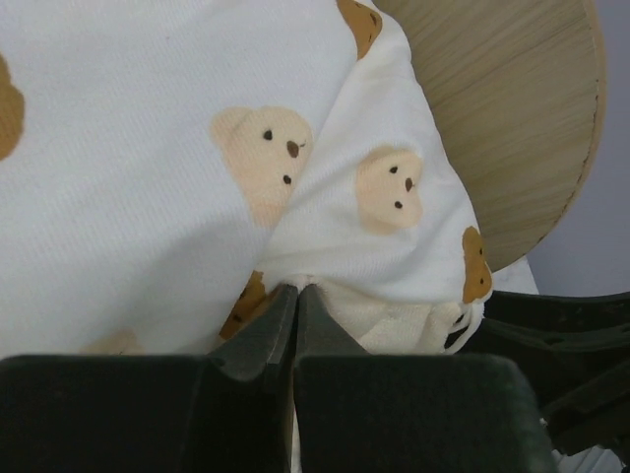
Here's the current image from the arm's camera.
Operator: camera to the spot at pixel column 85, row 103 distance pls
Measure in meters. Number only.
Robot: 0.110
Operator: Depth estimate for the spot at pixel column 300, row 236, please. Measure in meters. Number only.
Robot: 0.141
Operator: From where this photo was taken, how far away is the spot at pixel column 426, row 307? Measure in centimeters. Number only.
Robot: 15.9
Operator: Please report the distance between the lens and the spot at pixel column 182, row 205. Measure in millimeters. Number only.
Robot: 114
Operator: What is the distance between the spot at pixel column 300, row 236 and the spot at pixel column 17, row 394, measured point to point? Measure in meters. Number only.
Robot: 0.112
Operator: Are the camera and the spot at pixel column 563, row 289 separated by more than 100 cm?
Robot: nope
